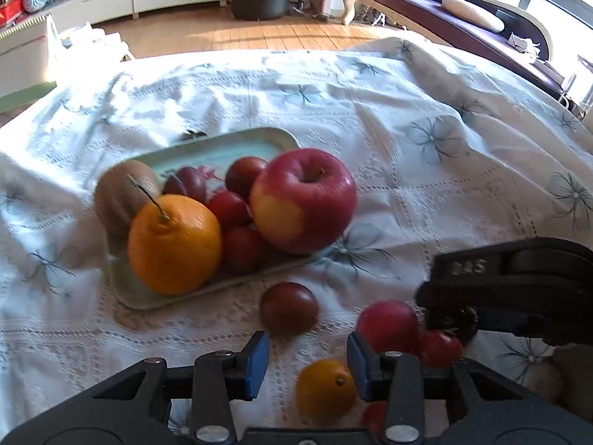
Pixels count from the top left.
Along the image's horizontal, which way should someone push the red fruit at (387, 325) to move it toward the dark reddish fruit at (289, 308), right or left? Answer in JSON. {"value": "left"}
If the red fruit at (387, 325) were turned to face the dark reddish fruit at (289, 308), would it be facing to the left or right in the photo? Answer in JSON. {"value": "left"}
